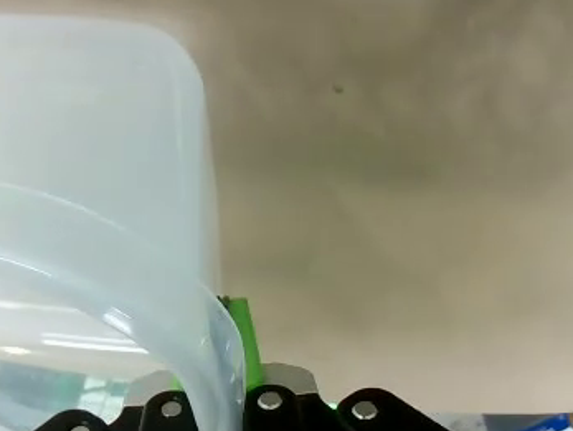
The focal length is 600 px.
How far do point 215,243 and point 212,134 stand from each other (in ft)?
0.145

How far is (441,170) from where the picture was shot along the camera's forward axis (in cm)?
18.2

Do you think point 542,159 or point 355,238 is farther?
point 355,238

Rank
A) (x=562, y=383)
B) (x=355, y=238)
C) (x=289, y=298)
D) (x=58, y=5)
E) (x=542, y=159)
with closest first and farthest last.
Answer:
(x=58, y=5) → (x=542, y=159) → (x=355, y=238) → (x=289, y=298) → (x=562, y=383)

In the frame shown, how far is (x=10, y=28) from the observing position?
14.7cm

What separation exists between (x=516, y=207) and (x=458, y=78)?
5.5 cm

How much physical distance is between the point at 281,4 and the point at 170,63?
1.37 inches

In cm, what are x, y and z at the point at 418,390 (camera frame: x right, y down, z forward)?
(6.4, 8.3, 27.5)

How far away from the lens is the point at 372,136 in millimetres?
174

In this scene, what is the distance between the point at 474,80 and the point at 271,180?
0.227 ft

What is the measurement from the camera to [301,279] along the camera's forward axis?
0.220 meters

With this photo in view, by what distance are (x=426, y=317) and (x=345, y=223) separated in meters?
0.063

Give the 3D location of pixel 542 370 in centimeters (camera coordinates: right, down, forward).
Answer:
(12.2, 7.3, 26.1)

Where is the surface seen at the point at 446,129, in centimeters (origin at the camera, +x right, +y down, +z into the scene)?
(4.7, -2.5, 17.1)

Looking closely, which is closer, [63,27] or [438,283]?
[63,27]

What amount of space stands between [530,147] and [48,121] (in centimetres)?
14.2

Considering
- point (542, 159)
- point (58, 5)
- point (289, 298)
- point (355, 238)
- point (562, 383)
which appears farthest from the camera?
point (562, 383)

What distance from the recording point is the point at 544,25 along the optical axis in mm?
146

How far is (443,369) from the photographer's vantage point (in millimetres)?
261

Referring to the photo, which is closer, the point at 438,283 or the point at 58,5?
the point at 58,5

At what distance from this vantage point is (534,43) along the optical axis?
0.149 m

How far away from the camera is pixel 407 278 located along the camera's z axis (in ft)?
0.713

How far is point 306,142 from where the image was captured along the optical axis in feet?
0.580
